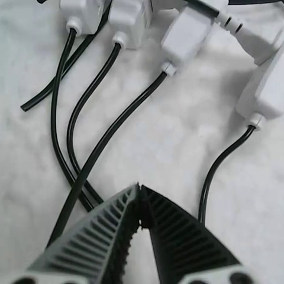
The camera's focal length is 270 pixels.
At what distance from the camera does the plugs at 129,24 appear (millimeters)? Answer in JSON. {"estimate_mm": 170}
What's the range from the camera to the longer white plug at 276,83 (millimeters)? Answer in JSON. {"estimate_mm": 136}
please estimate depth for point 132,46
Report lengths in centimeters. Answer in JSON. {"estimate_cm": 18.7}
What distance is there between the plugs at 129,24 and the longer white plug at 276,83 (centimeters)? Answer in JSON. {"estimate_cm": 9.5}
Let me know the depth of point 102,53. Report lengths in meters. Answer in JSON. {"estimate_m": 0.199}
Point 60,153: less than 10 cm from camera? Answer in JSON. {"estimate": false}
